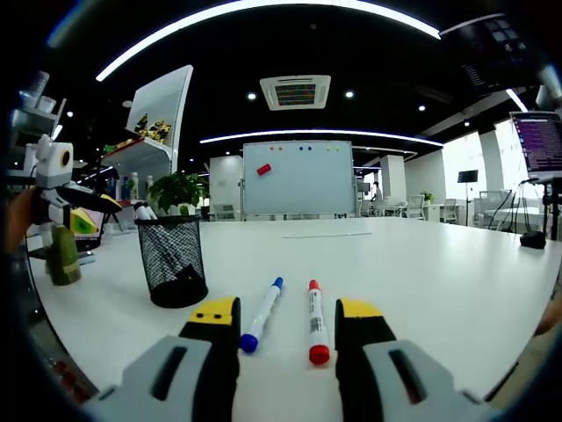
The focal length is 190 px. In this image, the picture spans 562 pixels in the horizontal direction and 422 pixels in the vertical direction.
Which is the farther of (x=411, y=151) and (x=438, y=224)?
(x=411, y=151)

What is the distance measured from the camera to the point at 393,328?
0.380ft

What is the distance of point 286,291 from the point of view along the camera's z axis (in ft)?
0.70

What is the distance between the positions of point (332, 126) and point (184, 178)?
4.44 m

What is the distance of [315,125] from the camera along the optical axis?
4365mm

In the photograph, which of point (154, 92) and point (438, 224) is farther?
point (154, 92)

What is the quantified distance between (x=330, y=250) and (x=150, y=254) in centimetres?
35.3

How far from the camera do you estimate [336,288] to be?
0.21m

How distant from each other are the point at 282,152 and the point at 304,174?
248 mm

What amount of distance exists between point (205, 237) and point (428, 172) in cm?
687.9

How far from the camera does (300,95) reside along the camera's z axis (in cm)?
238.3

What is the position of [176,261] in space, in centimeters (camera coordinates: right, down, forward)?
(-11.6, 5.2, 15.9)

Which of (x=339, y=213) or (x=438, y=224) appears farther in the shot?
(x=339, y=213)

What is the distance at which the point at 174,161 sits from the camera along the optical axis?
1.10 m

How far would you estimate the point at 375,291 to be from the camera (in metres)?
0.19

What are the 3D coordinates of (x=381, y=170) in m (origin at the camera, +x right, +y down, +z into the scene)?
(3.459, -1.514, 6.269)

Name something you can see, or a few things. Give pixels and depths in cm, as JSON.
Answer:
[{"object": "red marker", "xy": [315, 319], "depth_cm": 12.8}, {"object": "pen holder", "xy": [174, 261], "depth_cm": 15.8}, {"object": "whiteboard", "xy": [299, 178], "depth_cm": 142.2}, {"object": "blue marker", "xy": [262, 313], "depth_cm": 14.3}]

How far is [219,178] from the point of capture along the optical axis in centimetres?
523.9
